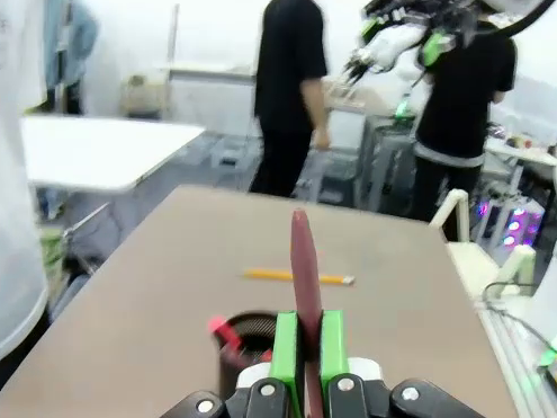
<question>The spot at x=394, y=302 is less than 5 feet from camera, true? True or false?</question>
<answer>True.</answer>
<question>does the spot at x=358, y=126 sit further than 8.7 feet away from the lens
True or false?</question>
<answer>True.</answer>
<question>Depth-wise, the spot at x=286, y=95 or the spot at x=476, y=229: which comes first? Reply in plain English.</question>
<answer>Comparing how far the spot at x=286, y=95 and the spot at x=476, y=229 are from the camera, the nearer is the spot at x=286, y=95.</answer>
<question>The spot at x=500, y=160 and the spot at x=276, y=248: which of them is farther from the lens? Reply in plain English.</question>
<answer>In this photo, of the spot at x=500, y=160 and the spot at x=276, y=248, the more distant one is the spot at x=500, y=160.</answer>
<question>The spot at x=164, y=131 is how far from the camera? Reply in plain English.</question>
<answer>The spot at x=164, y=131 appears at a camera distance of 4.4 feet.</answer>
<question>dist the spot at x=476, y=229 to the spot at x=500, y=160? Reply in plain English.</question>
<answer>As the crow flies, the spot at x=476, y=229 to the spot at x=500, y=160 is 1.7 feet.</answer>
